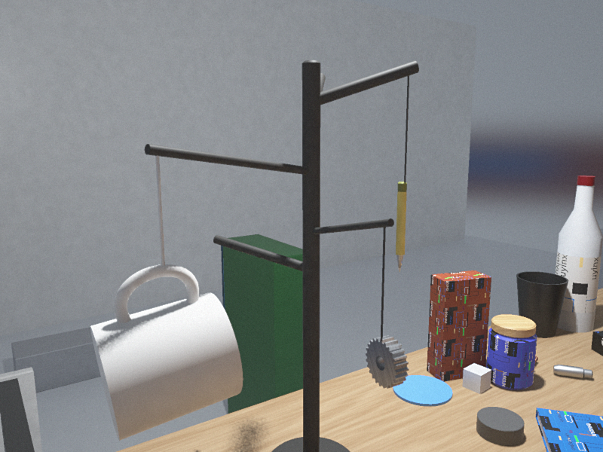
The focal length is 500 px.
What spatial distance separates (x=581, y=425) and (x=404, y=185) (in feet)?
1.321

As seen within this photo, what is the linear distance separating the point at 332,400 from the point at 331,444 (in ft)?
0.421

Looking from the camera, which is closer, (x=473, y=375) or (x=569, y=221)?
(x=473, y=375)

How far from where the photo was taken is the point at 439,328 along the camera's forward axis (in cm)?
78.1

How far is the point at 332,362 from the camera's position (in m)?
2.879

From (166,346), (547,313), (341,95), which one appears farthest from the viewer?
(547,313)

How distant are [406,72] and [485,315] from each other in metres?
0.446

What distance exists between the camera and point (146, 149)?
0.376 meters

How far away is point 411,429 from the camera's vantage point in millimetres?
661

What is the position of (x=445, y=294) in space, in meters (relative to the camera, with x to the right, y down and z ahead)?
(0.217, 0.104, 0.760)

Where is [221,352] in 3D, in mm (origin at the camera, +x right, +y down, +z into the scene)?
(-62, 98, 387)

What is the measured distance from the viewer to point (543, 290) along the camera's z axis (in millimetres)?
927

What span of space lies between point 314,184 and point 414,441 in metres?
0.363

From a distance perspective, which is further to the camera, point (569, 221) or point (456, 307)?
point (569, 221)

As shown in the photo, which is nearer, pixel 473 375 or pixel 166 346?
pixel 166 346

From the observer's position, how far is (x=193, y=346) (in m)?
0.380

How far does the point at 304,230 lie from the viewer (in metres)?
0.521

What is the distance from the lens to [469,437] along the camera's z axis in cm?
64.4

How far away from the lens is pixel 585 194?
3.136 feet

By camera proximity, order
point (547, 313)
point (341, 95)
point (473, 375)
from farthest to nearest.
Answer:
point (547, 313)
point (473, 375)
point (341, 95)

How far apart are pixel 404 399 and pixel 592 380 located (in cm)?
31.2

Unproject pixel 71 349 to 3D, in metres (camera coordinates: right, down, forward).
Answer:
(-1.193, 0.641, 2.615)

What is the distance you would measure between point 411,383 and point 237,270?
1.367m
